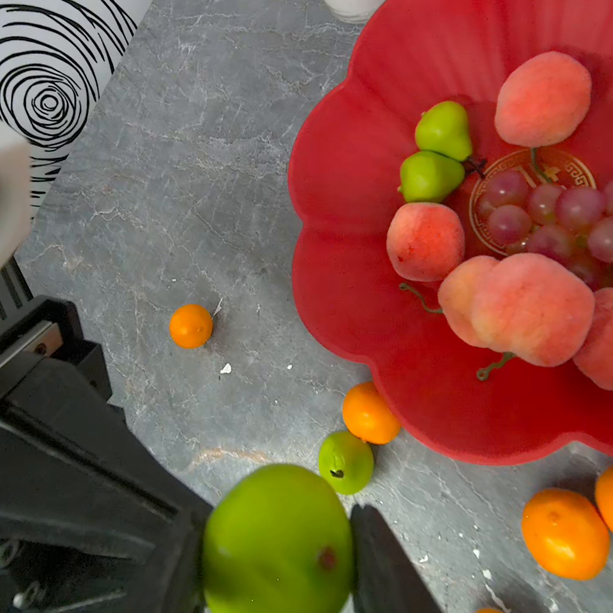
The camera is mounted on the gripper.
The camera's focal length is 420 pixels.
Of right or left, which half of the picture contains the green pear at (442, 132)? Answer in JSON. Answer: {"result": "right"}
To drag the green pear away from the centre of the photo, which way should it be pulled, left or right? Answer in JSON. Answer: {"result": "right"}
